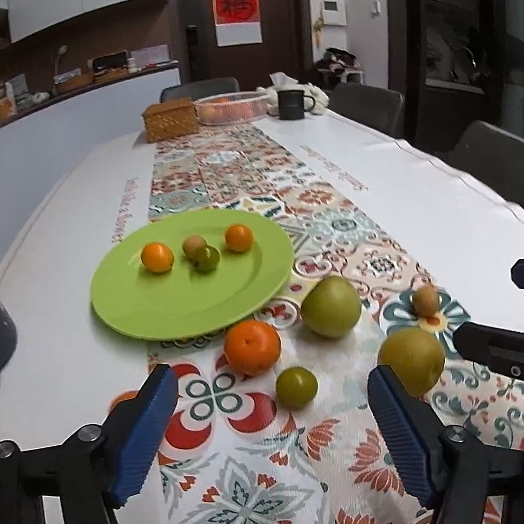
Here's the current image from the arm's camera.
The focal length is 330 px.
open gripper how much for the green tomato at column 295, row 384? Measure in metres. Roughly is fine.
roughly 0.03 m
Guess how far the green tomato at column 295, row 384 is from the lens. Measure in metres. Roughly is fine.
roughly 0.21 m
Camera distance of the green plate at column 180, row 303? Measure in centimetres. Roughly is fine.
roughly 31 cm
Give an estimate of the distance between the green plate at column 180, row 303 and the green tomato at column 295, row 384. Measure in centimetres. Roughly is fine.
roughly 15 cm
